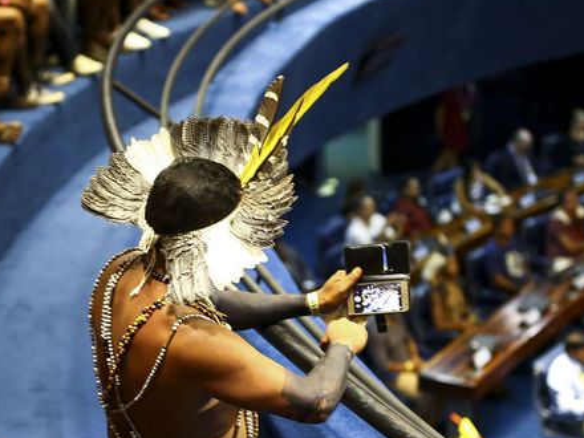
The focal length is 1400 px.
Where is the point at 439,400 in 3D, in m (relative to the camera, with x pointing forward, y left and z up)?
(10.07, -1.07, -1.31)

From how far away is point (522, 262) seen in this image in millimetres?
12363

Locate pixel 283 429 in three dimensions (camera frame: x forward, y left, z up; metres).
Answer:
(3.99, 0.02, -0.60)

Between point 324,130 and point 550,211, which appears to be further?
point 550,211

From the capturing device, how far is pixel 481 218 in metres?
13.2

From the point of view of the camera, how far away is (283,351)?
11.2ft

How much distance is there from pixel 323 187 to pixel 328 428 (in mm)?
13030

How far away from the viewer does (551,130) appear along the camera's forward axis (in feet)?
60.9

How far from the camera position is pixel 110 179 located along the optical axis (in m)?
3.14

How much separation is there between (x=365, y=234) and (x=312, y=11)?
2.11m

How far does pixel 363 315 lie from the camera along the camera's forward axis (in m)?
3.37

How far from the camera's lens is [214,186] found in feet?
9.56

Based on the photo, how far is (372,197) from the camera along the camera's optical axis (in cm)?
1307

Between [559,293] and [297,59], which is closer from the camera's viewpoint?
[297,59]

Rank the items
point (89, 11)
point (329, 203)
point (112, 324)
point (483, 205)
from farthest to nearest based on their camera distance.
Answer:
point (329, 203) → point (483, 205) → point (89, 11) → point (112, 324)

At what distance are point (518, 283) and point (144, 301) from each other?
9582 millimetres

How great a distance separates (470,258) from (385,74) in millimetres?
1749

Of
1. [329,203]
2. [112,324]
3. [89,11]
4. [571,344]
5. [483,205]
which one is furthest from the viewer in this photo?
[329,203]

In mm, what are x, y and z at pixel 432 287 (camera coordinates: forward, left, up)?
(11353, -1131, -554)

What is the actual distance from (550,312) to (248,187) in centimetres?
836

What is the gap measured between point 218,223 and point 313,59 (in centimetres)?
693

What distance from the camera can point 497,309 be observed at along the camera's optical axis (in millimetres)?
12033

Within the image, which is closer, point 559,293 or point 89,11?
point 89,11
